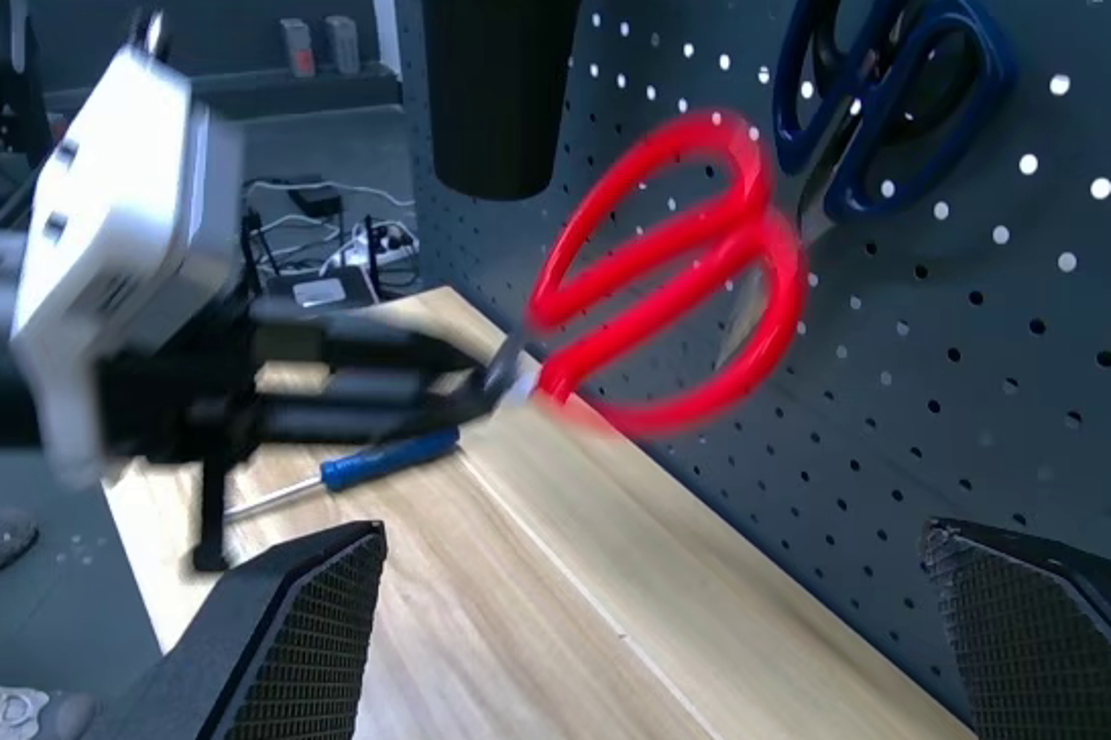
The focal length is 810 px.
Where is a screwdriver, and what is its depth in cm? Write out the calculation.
Pixel: (340, 472)
Edges: (262, 496), (457, 439)
Size in the image = √((457 - 262)² + (496 - 439)²) = 203 px
Real size ≈ 12.0 cm
Distance from the camera = focal length · real size / size in the image = 810 · 12.0 / 203 = 47.9 cm
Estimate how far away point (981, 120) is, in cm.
24.4
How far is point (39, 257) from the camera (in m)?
0.16
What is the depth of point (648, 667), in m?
0.38
